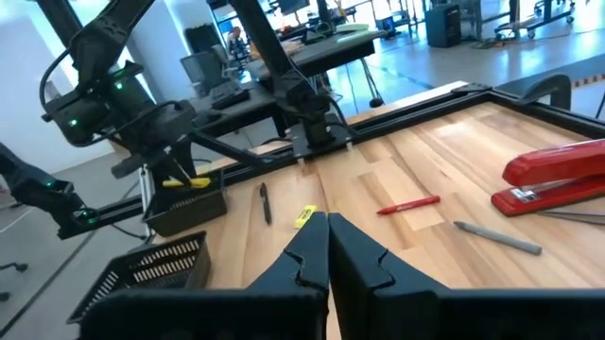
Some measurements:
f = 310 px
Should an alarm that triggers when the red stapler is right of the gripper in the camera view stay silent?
no

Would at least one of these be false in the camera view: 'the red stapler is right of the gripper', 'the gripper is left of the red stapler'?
no

